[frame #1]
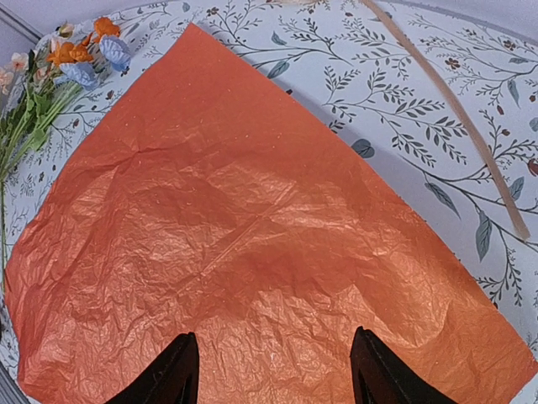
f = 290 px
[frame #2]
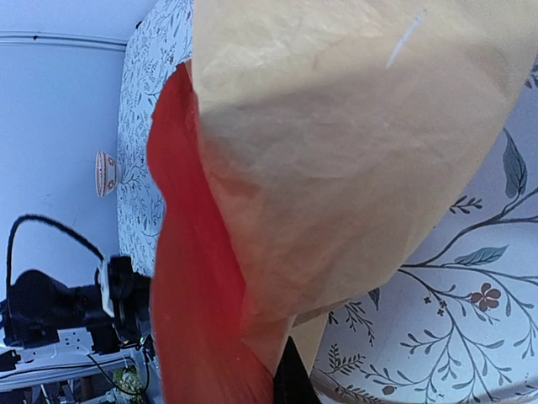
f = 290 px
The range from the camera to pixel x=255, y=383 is 6 cm.
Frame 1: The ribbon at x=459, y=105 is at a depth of 21 cm.
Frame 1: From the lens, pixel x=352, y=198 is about 22 cm away.
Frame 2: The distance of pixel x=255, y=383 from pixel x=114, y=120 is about 85 cm.
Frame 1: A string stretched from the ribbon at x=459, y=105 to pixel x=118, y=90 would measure 40 cm.
